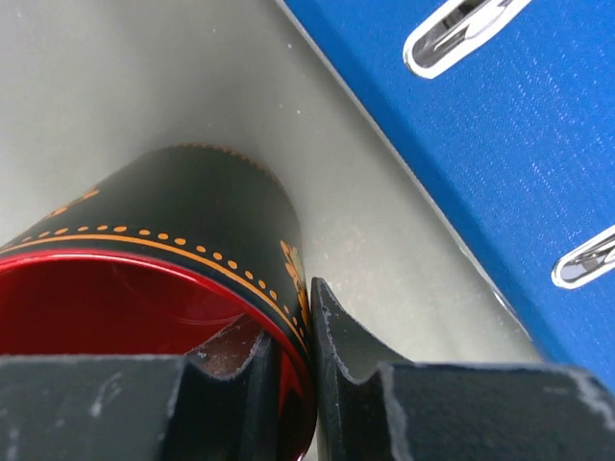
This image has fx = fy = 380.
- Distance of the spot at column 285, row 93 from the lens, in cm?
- Approx. 17.0 cm
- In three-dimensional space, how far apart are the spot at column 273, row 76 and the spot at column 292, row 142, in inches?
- Approx. 1.2 in
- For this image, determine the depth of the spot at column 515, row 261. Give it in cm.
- Approx. 11.4 cm
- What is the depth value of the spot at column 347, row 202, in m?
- Approx. 0.187 m
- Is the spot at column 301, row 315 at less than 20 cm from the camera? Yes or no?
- Yes
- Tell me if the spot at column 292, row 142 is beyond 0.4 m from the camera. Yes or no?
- No
